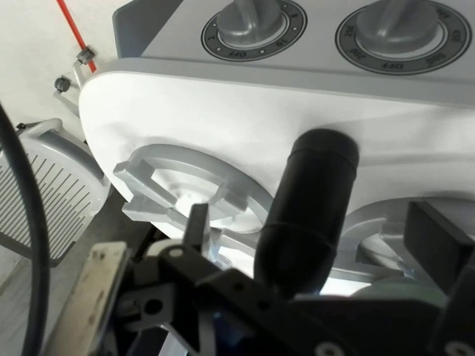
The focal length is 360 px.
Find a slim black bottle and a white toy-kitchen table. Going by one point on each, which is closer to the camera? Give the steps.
Slim black bottle: at (311, 202), depth ~ 14.7 cm
White toy-kitchen table: at (205, 111), depth ~ 18.8 cm
Depths: 14.7 < 18.8
Closer: slim black bottle
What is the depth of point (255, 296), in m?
0.09
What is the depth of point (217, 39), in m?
0.19
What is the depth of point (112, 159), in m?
0.29
